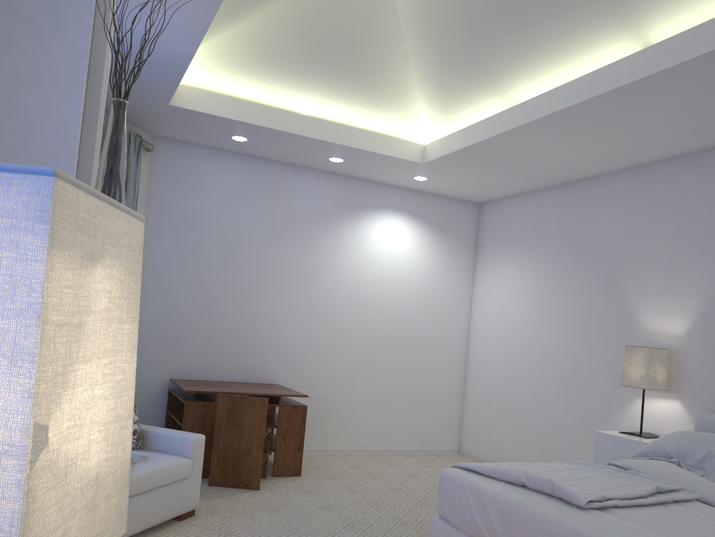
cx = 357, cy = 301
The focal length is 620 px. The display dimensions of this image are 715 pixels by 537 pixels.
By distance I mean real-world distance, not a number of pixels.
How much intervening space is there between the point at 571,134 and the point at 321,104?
1.82 meters

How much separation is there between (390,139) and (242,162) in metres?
1.28

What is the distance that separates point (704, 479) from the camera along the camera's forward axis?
2887mm

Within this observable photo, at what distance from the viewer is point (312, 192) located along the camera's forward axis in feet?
17.9

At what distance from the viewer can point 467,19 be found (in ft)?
12.4

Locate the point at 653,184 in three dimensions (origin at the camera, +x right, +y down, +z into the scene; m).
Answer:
(2.10, -0.83, 4.39)

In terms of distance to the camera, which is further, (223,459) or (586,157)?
(586,157)

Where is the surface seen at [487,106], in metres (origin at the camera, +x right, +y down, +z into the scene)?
(0.91, -1.37, 4.34)

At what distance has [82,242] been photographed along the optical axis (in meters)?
0.48

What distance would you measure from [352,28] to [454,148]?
1.12 m

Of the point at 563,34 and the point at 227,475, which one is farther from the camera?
the point at 227,475

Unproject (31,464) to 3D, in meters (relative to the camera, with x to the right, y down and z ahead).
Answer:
(-0.22, 0.11, 0.42)

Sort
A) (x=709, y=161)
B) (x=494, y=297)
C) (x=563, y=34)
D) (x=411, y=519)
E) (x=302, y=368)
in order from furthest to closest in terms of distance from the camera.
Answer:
(x=494, y=297), (x=302, y=368), (x=709, y=161), (x=411, y=519), (x=563, y=34)

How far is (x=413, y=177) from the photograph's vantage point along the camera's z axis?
5424mm

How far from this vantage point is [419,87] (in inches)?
181

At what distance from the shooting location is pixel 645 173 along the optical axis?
14.6 feet

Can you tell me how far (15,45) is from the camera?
0.92 metres

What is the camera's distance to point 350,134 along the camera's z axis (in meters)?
4.70

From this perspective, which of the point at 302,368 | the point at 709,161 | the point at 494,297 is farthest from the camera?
the point at 494,297

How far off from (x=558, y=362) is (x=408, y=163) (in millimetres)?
2027

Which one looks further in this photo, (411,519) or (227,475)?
(227,475)

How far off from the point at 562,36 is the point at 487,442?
3.60 metres

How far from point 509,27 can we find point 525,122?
22.2 inches
